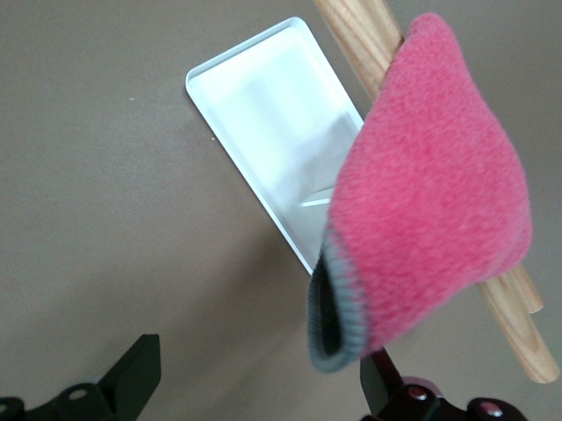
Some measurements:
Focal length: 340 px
**Where along the depth axis is the rods near (350, 25), counting from the camera (meters)? Format: JSON**
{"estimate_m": 0.164}

**Tell me the distance from the viewpoint to the towel near (429, 193). Give it in meters. Format: JSON**
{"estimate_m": 0.111}

**Nearer to camera: the spot at pixel (260, 274), or the spot at pixel (544, 310)? Format: JSON**
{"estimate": "spot at pixel (260, 274)"}

**Check whether the distance from the camera to the spot at pixel (362, 400) is below 0.5 m. Format: JSON**
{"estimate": true}

**Estimate the camera's range to the spot at pixel (356, 168). Give it in meters. Format: JSON**
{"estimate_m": 0.111}

**If you stretched a string from the rods near (350, 25) straight to the towel near (429, 193), how long would it be (meters)? Format: JSON**
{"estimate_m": 0.101}

**Which lies at a shorter distance from the camera: the spot at pixel (175, 46) or the spot at pixel (407, 326)? Format: JSON**
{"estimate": "spot at pixel (407, 326)"}

**Report the depth value at the spot at pixel (95, 317). Give it in meters. Format: JSON**
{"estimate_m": 0.208}

